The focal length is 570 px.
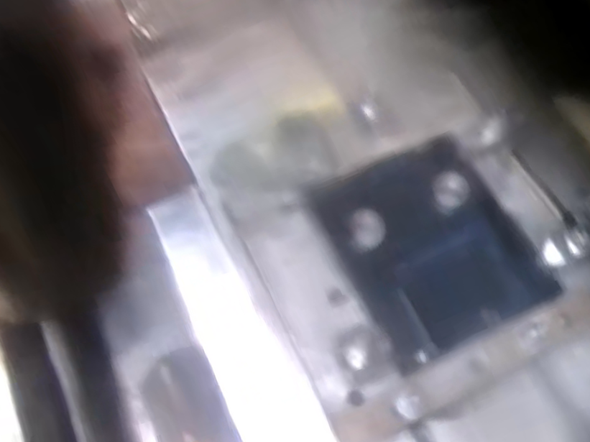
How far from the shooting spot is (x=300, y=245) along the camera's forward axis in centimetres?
67.4

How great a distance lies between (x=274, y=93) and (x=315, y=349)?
1.479ft

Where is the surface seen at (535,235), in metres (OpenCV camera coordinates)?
(0.294, 0.017, 0.682)

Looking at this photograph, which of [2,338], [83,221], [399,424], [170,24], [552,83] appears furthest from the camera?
[552,83]

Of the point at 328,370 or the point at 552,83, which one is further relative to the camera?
the point at 552,83

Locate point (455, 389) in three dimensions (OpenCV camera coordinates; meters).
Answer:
(0.171, 0.179, 0.590)

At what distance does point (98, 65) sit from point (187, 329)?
2.056 feet

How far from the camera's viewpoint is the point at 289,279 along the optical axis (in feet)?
2.165

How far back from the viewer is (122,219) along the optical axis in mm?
1306

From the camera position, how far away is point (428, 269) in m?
0.647

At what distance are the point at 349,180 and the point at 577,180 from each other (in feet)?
0.956

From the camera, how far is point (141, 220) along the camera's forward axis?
4.306ft

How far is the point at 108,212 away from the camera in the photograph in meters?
1.292

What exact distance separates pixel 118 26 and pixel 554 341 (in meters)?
1.268

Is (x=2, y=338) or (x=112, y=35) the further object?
(x=112, y=35)

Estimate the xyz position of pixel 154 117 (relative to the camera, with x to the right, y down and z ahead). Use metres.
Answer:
(-0.311, -0.228, 1.300)

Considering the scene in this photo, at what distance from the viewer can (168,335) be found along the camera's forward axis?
1.155 meters

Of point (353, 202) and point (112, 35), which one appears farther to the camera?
point (112, 35)

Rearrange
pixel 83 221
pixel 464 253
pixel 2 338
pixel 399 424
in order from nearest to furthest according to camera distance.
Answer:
1. pixel 399 424
2. pixel 464 253
3. pixel 2 338
4. pixel 83 221

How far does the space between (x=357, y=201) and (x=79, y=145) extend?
2.408 ft

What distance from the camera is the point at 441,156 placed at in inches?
27.50

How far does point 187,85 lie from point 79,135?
371 millimetres

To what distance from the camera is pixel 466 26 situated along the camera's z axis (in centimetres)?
136.8
